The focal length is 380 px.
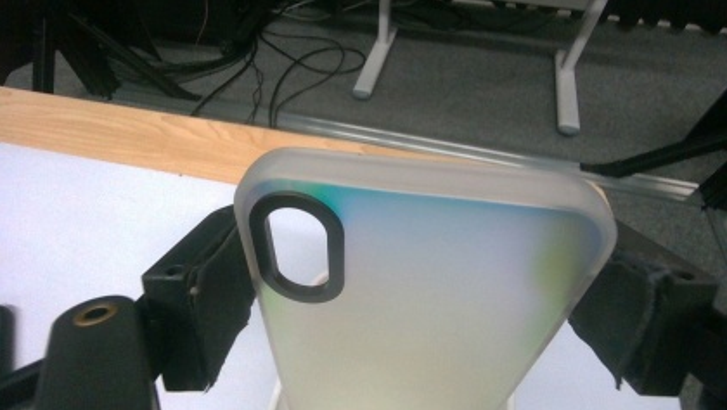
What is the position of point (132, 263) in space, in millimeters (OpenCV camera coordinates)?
(-182, 46, 295)

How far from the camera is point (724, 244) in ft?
3.491

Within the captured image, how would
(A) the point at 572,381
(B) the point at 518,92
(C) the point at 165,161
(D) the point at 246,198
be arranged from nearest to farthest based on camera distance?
(D) the point at 246,198, (A) the point at 572,381, (C) the point at 165,161, (B) the point at 518,92

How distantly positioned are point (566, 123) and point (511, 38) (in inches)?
24.13

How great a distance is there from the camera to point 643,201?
3.811ft

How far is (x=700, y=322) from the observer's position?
0.064 meters

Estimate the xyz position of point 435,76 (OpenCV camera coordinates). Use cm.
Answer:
(29.1, -51.9, 151.7)

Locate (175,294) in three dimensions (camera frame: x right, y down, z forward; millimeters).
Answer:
(-32, 16, 65)

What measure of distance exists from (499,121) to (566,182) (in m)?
1.408

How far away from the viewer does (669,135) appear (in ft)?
4.362

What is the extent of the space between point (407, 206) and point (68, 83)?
182.5 cm

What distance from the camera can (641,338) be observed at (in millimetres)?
68

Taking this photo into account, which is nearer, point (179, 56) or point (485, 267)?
point (485, 267)

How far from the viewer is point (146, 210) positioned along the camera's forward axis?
0.326 m

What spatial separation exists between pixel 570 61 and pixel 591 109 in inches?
8.22

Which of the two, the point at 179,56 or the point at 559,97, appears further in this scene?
the point at 179,56

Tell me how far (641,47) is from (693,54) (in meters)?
0.206

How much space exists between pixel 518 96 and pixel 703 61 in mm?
888

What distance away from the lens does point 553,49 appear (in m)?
1.637

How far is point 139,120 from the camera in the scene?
42.7cm

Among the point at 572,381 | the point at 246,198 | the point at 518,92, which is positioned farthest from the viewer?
the point at 518,92

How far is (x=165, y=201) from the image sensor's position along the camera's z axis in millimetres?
332
